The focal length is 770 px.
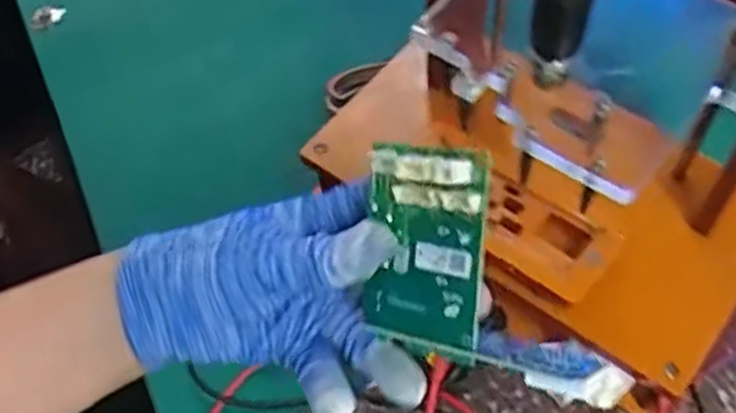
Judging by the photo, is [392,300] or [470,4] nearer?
[392,300]

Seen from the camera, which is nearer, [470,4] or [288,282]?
[288,282]

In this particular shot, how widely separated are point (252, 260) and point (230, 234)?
0.059 feet

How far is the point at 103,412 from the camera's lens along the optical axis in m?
0.911

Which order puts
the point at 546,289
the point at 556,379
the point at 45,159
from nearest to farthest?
the point at 556,379 < the point at 546,289 < the point at 45,159

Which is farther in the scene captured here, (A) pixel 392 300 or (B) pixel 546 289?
(B) pixel 546 289

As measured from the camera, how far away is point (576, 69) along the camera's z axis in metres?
0.342

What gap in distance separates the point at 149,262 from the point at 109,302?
1.01 inches

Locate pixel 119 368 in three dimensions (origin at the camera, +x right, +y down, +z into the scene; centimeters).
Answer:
(-11.3, 7.3, 34.9)

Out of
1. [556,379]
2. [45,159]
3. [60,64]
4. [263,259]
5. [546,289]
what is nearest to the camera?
[556,379]

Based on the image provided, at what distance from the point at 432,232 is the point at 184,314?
0.116 metres

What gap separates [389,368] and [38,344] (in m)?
0.154

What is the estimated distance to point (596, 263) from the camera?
0.392 m

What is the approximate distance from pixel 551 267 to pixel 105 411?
2.247 feet

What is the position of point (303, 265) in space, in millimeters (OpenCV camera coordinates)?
(-27, 25, 323)

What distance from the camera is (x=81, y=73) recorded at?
0.653 meters

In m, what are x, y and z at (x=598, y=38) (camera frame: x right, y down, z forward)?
(0.102, -0.074, 0.339)

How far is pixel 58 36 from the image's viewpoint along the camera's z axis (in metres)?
0.604

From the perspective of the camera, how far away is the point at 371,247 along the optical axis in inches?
12.56

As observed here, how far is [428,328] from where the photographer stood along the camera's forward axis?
12.44 inches

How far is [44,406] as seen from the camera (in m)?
0.343

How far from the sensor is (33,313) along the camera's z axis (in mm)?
340

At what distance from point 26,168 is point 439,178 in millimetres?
778
